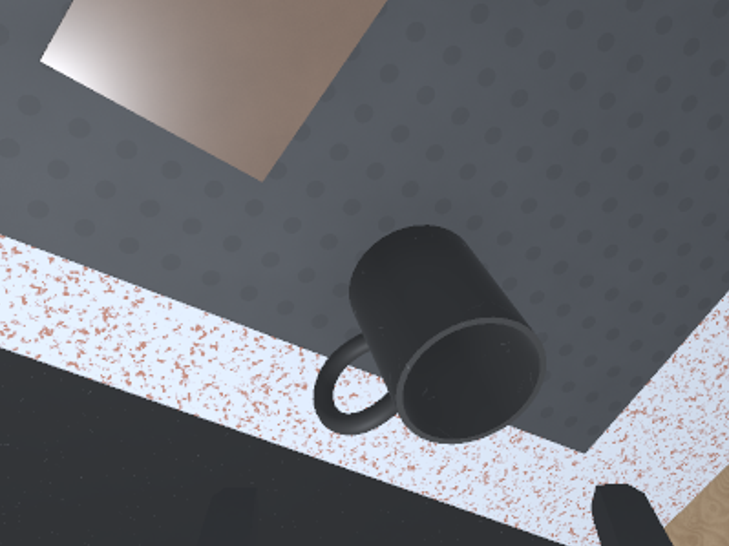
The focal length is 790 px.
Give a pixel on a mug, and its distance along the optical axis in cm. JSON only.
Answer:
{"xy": [412, 313], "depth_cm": 34.1}

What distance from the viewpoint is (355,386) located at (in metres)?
0.437

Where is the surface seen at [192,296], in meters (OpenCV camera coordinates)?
(-0.084, 0.011, 0.380)

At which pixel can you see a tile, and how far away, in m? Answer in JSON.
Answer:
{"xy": [216, 6], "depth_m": 0.305}

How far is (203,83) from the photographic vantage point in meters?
0.320

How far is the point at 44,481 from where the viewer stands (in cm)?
138.7

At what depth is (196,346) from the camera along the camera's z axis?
39.6cm

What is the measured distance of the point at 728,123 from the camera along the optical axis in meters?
0.410

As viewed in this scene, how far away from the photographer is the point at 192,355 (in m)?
0.398

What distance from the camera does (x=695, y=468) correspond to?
0.558m

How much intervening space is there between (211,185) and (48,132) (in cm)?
7.2

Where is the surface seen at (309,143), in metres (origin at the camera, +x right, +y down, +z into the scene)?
(-0.025, -0.059, 0.354)

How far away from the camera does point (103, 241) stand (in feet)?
1.157
